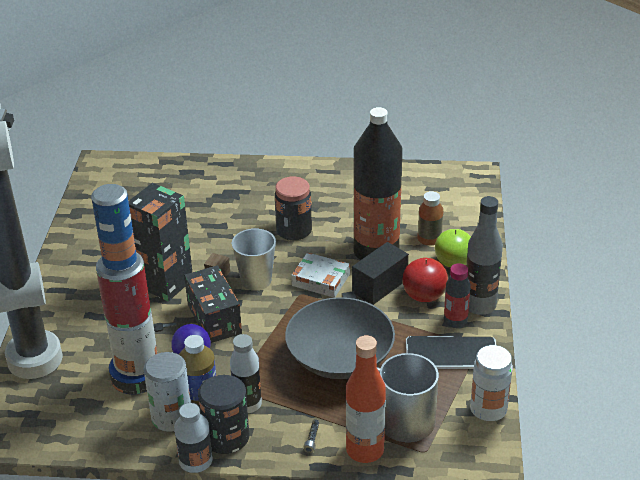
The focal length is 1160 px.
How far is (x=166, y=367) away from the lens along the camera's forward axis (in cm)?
181.3

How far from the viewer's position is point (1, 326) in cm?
333.3

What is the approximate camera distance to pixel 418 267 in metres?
2.07

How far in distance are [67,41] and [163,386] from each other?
2854mm

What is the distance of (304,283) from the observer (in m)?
2.13

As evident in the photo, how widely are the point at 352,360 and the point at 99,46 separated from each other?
2846mm

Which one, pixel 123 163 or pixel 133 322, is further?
pixel 123 163

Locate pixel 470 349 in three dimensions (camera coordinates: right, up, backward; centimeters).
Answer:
(25.9, -18.8, -199.2)

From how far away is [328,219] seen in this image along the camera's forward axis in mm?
2299

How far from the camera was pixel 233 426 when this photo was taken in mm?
1794

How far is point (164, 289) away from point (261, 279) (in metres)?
0.18

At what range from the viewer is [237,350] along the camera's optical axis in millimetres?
1821

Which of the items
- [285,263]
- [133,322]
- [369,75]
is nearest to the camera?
[133,322]

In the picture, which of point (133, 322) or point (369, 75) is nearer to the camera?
point (133, 322)

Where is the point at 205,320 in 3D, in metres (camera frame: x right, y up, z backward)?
(-0.197, -0.138, -1.993)

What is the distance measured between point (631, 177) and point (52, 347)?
2.42m

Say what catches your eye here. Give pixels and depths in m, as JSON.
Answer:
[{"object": "jar", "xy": [293, 208], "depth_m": 2.192}, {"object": "phone", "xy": [449, 349], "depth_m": 1.993}]

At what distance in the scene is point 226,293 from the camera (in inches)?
79.65
